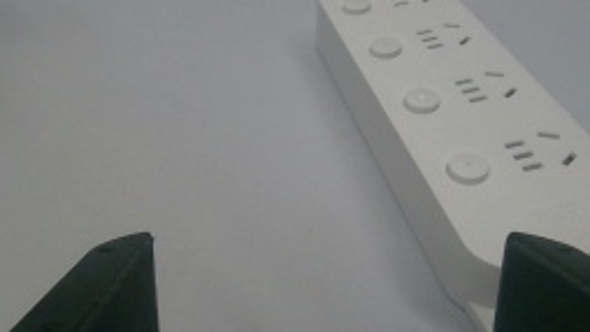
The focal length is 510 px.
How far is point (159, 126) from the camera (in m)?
0.26
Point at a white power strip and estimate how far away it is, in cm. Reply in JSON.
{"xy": [495, 168], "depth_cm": 18.1}
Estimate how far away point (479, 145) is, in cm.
19.0
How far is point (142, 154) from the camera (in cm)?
25.0
